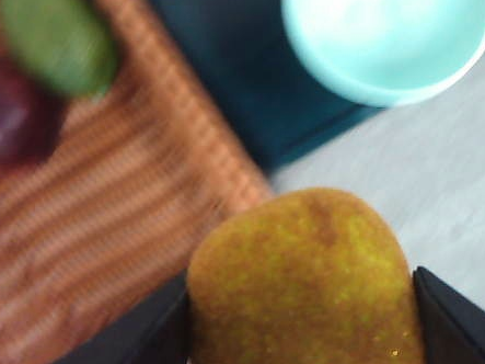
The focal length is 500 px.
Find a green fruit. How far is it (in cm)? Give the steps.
Pixel: (58, 36)
Opposite edges: (21, 64), (95, 9)
Size in pixels = √((95 - 21)² + (64 - 9)²) = 92 px
Real size ≈ 5.2 cm
Distance = focal length · real size / size in pixels = 500 · 5.2 / 92 = 28.3 cm
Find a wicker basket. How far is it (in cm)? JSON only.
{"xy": [60, 242], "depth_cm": 33.6}
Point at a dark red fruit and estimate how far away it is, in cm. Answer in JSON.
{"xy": [4, 120], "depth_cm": 27.6}
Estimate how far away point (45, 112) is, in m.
0.291
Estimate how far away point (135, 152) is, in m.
0.333
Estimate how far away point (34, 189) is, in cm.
33.4
